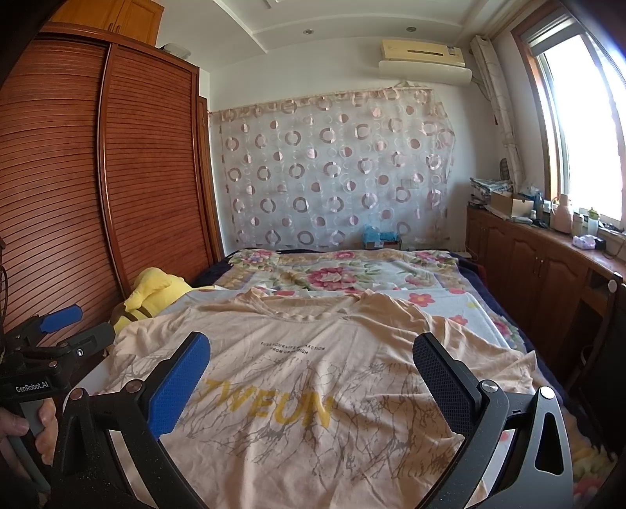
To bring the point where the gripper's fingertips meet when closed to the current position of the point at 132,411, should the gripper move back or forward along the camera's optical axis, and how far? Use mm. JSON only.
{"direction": "back", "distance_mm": 81}

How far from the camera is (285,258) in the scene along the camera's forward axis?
1540 millimetres

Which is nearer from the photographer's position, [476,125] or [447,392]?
[447,392]

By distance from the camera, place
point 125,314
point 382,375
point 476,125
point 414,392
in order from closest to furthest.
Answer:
point 414,392 → point 382,375 → point 125,314 → point 476,125

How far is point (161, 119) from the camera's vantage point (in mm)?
907

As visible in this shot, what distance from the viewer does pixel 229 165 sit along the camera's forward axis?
7.143 feet

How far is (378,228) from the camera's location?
211.3 centimetres

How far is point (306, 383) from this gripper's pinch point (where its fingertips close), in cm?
17.8

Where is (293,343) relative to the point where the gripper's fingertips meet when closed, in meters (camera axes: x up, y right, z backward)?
(-0.080, -0.028, -0.225)

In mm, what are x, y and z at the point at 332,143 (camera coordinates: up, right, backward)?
(1085, 189, -1941)

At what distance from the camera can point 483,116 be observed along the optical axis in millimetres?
1544

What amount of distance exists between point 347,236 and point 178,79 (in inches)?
73.38

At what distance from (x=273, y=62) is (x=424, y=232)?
2.230 metres

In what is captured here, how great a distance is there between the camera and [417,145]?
1787 millimetres

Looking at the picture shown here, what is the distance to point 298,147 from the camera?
200.4cm

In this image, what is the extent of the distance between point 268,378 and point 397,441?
0.581ft

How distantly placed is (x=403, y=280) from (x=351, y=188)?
1217 mm

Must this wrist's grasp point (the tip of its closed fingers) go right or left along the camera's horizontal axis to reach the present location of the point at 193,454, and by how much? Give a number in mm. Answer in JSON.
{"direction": "left", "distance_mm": 120}

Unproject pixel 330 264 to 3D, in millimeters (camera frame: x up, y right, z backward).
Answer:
(13, 113, -1402)

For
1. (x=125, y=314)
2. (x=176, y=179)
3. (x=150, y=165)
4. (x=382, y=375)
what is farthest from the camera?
(x=176, y=179)

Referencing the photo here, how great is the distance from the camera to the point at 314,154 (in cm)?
200.3

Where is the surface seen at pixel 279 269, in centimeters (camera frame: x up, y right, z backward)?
(-1.9, -18.0, -137.6)

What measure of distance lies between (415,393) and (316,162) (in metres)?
2.093

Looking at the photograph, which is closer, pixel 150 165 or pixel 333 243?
pixel 150 165

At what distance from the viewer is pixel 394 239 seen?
1.962 metres

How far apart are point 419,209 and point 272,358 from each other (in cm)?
204.0

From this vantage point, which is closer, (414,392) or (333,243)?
(414,392)
